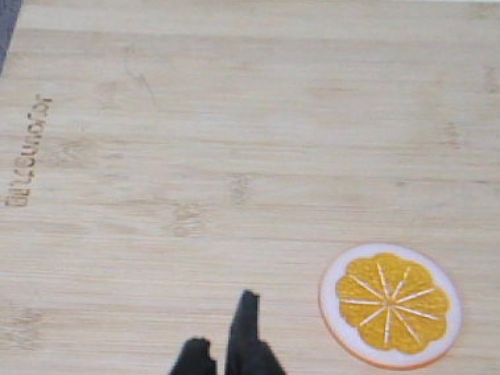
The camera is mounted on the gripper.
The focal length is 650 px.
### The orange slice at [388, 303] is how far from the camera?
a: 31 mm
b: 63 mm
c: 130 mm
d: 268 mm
d

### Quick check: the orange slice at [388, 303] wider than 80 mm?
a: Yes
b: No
b

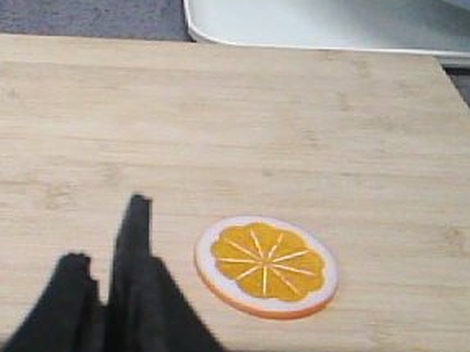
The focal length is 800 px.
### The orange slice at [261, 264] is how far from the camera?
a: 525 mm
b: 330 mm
b

